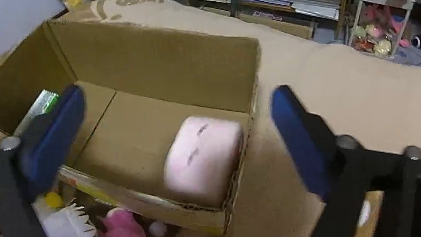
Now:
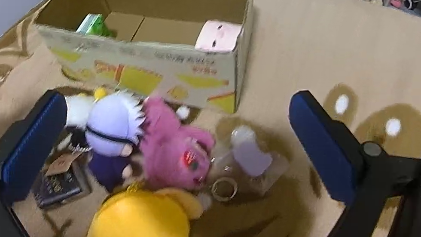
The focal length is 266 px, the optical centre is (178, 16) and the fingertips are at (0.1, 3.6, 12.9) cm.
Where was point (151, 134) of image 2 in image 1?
out of view
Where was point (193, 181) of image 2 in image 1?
out of view
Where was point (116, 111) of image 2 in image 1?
out of view
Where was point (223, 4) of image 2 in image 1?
[216, 87]
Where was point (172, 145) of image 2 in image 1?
out of view
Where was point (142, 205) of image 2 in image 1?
out of view
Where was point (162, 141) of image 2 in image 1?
out of view
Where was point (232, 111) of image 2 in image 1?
[221, 233]
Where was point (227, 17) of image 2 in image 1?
[221, 101]
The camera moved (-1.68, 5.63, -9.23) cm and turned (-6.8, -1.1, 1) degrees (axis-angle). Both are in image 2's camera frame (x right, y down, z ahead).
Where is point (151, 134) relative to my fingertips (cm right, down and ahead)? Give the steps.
In image 1: out of view, so can't triangulate
Depth by eye ≈ 24.4 cm
Right of the camera ≈ -2.7 cm
Down from the camera ≈ 11.7 cm
Offset = (right, down, depth) - fingertips = (-2.7, 11.7, 24.4) - (0.1, 3.6, 12.9) = (-2.8, 8.1, 11.5) cm
Between the fingers? no
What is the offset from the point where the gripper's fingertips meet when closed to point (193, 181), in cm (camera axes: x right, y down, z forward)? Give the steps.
In image 1: out of view, so can't triangulate
Depth by eye ≈ 20.9 cm
Right of the camera ≈ 1.4 cm
Down from the camera ≈ 15.1 cm
Offset = (right, down, depth) - fingertips = (1.4, 15.1, 20.9) - (0.1, 3.6, 12.9) = (1.3, 11.5, 8.0) cm
Between the fingers? no
